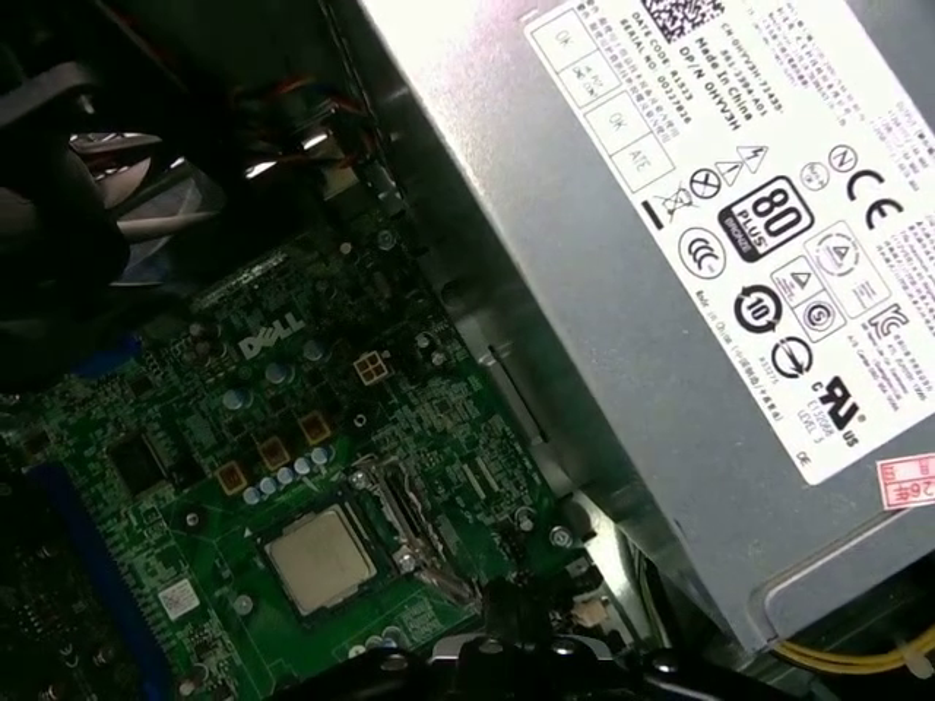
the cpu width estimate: 3 centimeters
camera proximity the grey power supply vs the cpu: the grey power supply
